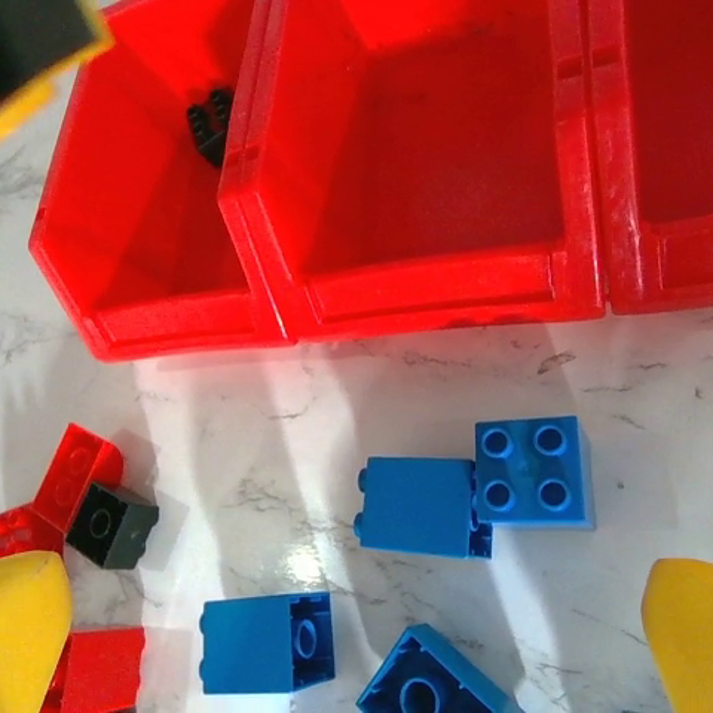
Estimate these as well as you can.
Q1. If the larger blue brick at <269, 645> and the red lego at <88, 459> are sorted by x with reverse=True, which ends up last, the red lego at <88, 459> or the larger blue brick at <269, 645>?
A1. the red lego

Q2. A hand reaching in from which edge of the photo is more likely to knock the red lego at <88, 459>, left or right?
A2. left

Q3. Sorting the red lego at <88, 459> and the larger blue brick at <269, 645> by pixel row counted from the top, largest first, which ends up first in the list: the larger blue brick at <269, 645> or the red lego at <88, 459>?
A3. the larger blue brick

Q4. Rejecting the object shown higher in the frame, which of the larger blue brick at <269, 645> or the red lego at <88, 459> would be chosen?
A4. the larger blue brick

